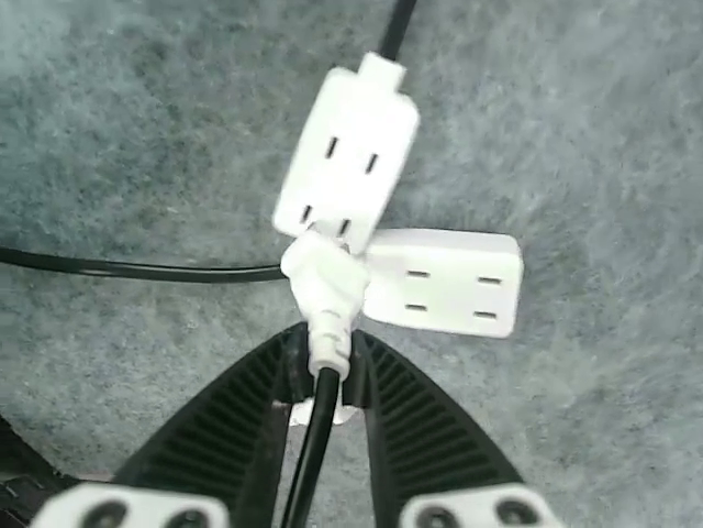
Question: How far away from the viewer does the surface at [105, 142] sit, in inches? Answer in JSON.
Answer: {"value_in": 6.3}

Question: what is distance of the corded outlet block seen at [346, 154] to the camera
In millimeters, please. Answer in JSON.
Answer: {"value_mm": 139}

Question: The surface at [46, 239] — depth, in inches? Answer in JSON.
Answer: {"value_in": 6.9}

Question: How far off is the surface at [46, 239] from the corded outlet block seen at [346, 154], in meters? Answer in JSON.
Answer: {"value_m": 0.115}

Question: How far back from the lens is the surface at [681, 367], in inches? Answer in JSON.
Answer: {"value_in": 7.6}

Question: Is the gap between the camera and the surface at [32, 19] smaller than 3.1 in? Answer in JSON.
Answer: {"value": false}

